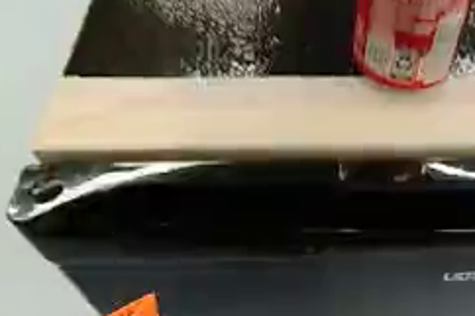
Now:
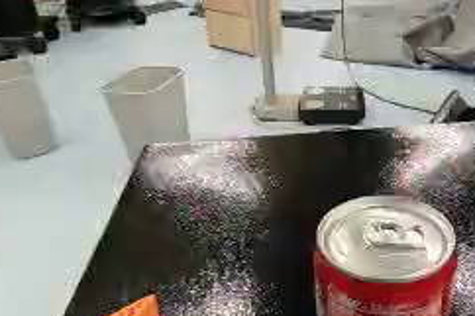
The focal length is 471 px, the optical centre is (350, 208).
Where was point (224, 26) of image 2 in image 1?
out of view
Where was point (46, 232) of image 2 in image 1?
out of view
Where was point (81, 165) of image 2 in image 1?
out of view
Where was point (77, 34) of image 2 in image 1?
out of view
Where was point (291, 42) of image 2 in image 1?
out of view
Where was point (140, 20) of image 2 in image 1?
out of view
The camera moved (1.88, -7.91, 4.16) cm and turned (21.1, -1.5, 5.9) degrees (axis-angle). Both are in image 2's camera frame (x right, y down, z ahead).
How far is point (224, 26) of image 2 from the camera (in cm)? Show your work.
Same point in image 1: out of view, so can't triangulate
Depth by eye ≈ 351.9 cm
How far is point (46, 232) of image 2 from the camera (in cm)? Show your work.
Same point in image 1: out of view, so can't triangulate
Depth by eye ≈ 166.8 cm
